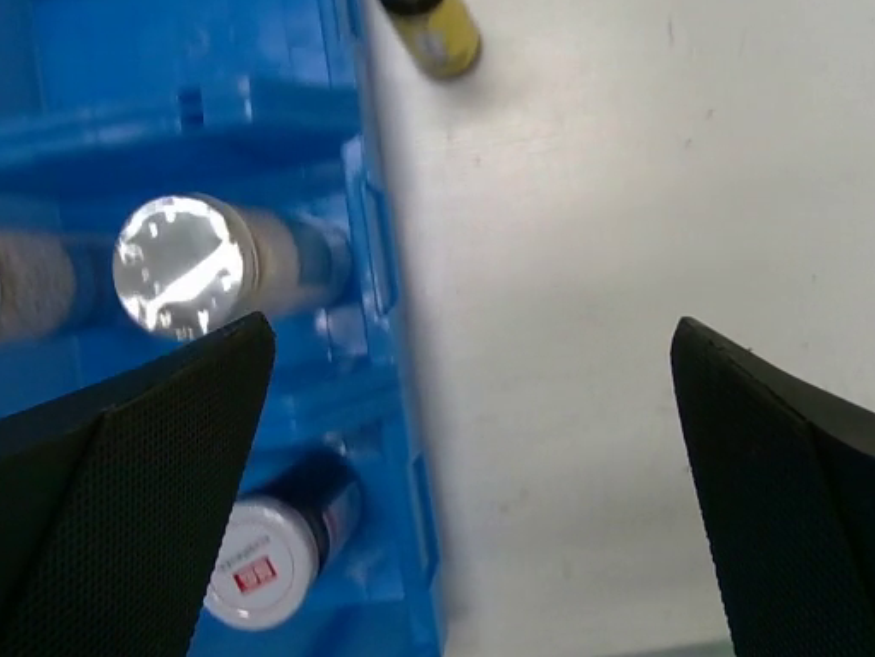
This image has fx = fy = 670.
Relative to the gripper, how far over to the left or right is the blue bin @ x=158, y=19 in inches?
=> 8.4 to the left
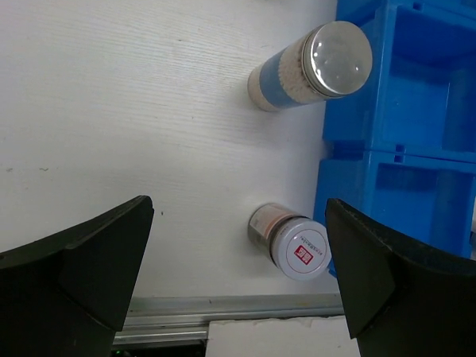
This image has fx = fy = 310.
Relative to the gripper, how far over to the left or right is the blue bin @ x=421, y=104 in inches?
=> 10.0 to the right
